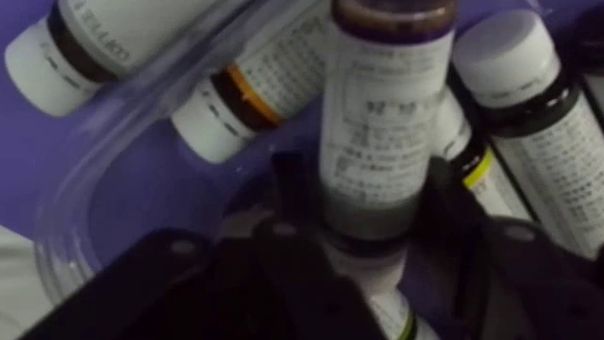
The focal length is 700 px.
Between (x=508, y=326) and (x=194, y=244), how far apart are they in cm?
5.2

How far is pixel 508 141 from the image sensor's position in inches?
6.94

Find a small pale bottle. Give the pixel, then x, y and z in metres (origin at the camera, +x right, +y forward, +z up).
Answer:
(388, 110), at (0.017, 0.137, 0.012)

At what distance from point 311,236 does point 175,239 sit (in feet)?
0.083

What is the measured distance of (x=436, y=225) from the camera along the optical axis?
0.511ft

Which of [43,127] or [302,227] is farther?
[43,127]

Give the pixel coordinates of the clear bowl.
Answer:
[59, 245]

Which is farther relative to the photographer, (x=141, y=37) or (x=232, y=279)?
(x=141, y=37)

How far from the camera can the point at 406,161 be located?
0.479ft

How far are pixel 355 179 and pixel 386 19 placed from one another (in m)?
0.037

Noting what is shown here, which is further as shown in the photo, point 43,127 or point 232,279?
point 43,127

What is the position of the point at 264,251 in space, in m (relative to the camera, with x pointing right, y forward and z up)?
(-0.007, 0.122, -0.014)

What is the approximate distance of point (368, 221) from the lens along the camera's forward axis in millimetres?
154

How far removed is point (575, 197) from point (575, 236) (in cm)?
1.3

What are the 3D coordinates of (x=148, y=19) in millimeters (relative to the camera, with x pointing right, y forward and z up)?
(-33, 145, 32)

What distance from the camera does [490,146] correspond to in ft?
0.599

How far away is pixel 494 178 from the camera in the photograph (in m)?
0.179

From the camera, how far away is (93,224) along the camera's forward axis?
202 mm

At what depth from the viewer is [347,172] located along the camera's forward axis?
0.488 ft
